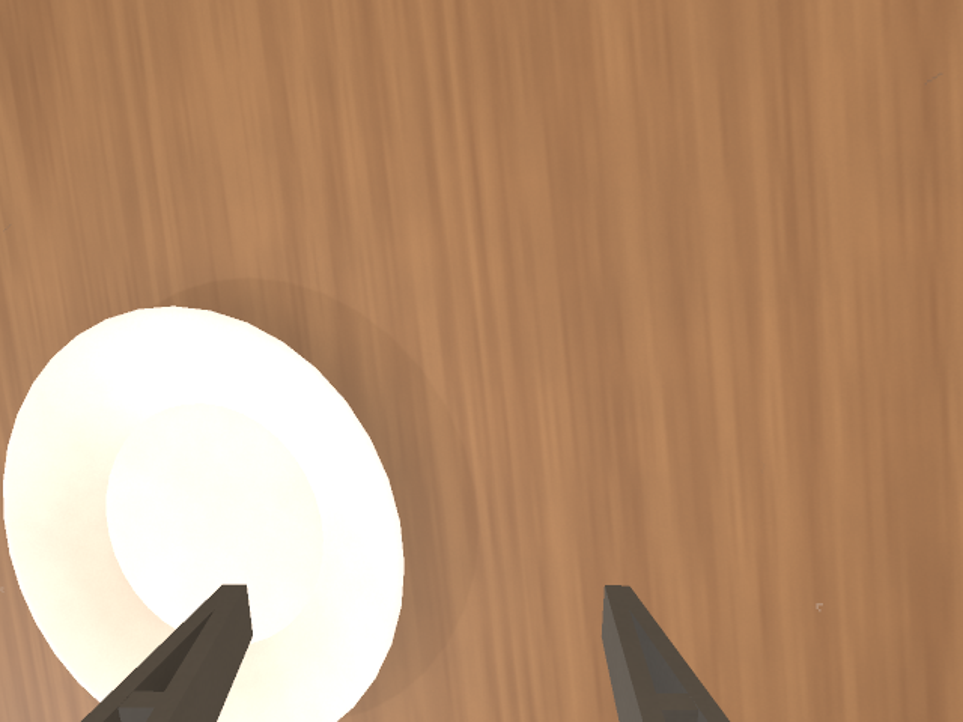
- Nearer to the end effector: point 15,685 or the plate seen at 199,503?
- The plate
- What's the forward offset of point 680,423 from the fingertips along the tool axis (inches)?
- Roughly 5 inches
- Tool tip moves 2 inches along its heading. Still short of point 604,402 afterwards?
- Yes
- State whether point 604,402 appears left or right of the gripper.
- Right
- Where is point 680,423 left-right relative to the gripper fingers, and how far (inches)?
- 3 inches to the right
